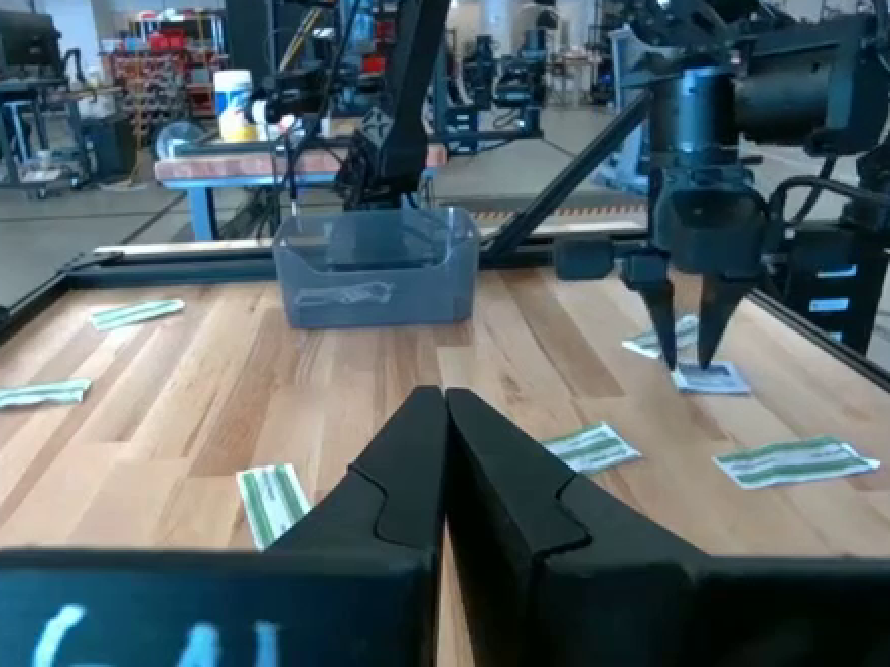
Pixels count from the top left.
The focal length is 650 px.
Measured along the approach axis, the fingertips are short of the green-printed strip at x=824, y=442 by 26.8 cm.
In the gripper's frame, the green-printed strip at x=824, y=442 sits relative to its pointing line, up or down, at 16.6 cm down.
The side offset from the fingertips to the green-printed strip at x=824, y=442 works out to 26.8 cm right.
